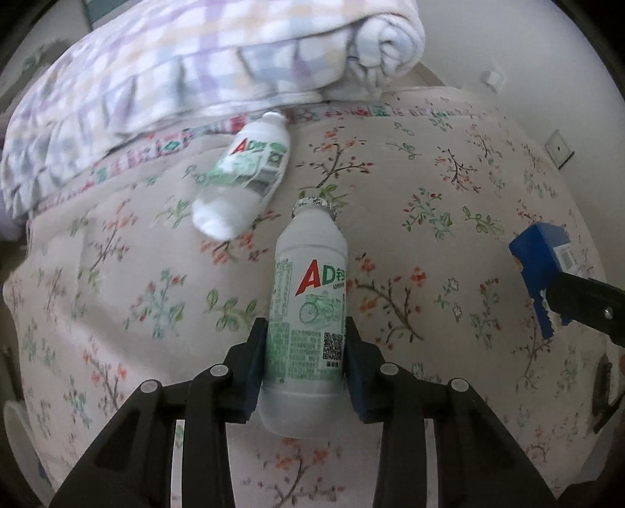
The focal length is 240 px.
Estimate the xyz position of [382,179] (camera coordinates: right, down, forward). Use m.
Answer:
(0.060, -0.067, 0.175)

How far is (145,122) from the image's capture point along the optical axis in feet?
0.47

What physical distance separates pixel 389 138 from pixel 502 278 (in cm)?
15.9

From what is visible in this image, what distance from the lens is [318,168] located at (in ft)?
0.58

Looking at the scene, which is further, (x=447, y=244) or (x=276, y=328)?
(x=447, y=244)

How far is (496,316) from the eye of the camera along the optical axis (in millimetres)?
132

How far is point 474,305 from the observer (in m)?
0.14

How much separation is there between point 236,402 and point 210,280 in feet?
0.31

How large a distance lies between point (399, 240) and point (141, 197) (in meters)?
0.21

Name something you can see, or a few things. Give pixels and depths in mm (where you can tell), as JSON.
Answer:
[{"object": "folded checked blanket", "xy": [175, 66]}, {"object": "bed", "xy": [449, 195], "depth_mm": 172}, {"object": "white AD milk bottle", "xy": [308, 297], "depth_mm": 100}, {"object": "socket plate", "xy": [558, 148]}]

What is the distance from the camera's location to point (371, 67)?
14.6 cm

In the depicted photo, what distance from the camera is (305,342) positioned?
0.299 feet

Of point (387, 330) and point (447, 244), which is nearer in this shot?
point (387, 330)

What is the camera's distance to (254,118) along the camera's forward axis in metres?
0.19

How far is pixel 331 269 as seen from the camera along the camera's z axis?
0.11m

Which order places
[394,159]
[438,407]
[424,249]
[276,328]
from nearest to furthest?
1. [438,407]
2. [276,328]
3. [424,249]
4. [394,159]

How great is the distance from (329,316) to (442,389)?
5.4 cm

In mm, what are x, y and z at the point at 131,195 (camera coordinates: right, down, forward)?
(-156, -61, 168)
